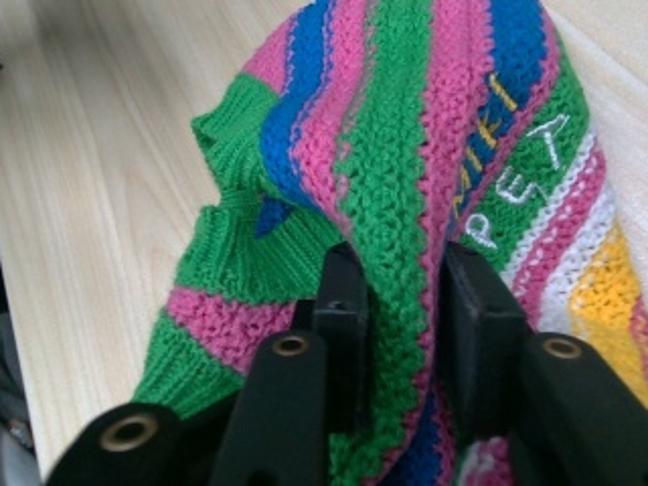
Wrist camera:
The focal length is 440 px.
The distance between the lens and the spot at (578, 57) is 0.13 meters.
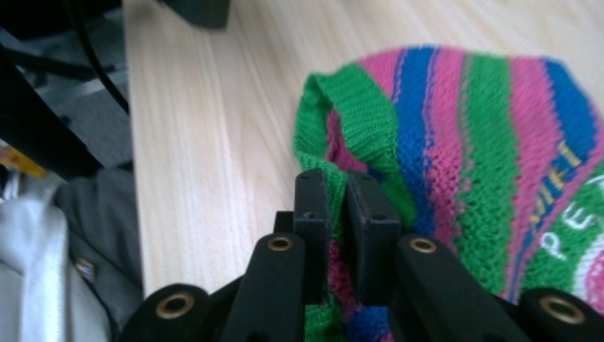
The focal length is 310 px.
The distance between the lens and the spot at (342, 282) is 0.09 meters.
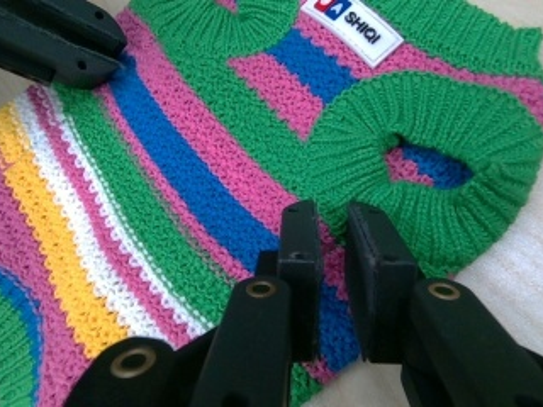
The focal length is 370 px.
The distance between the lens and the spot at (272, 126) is 0.11 meters.
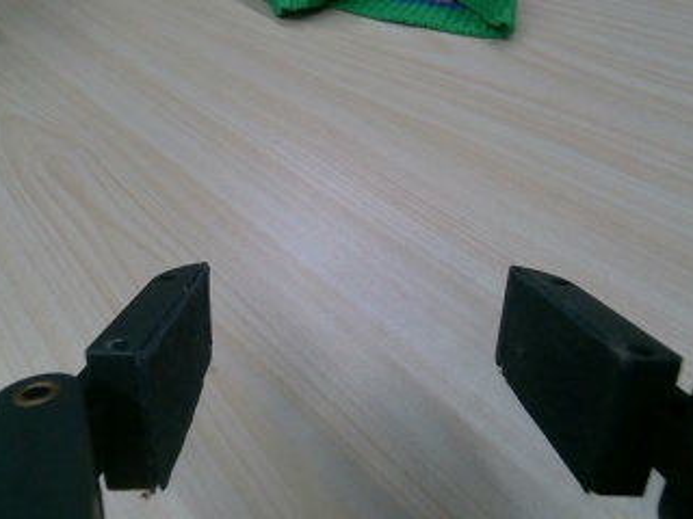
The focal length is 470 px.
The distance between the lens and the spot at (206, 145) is 0.20 meters.
